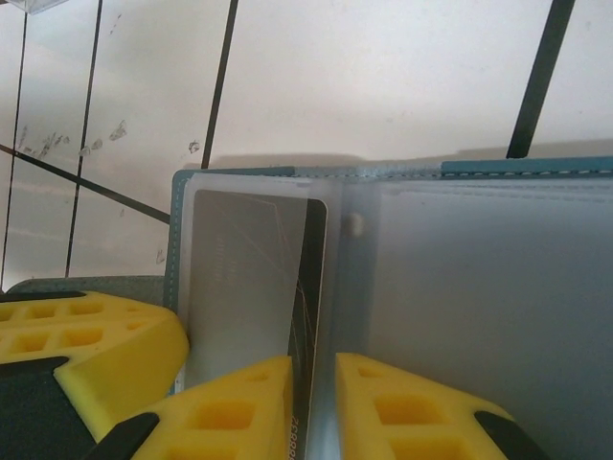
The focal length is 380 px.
How much farther the spot at pixel (173,140) is than the sleeve-blurred credit card located at (244,278) from the camera: 0.040 m.
How much farther the spot at pixel (151,325) is than the spot at pixel (418,287) from the camera: 0.035 m.
How much farther the spot at pixel (200,374) is than the spot at pixel (79,408) from the camera: 0.030 m.
How much farther the spot at pixel (236,101) is than the spot at pixel (261,369) from the camera: 0.047 m.
